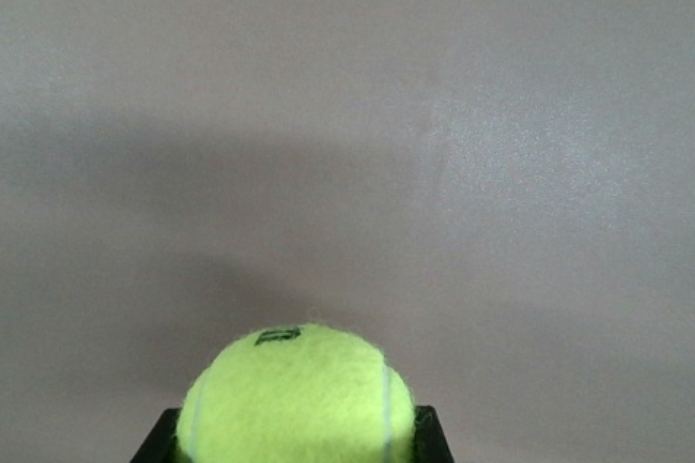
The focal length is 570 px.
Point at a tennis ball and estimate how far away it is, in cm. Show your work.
Position in the image: (295, 427)
Opposite edges: (178, 449), (412, 449)
Span in pixels = 412 - 178 = 234 px
Physical span: about 5.6 cm
Depth = focal length * physical span / span in pixels = 570 * 5.6 / 234 = 13.6 cm
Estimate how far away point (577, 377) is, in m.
0.259
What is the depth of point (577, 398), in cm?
26.0
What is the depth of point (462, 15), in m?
0.245
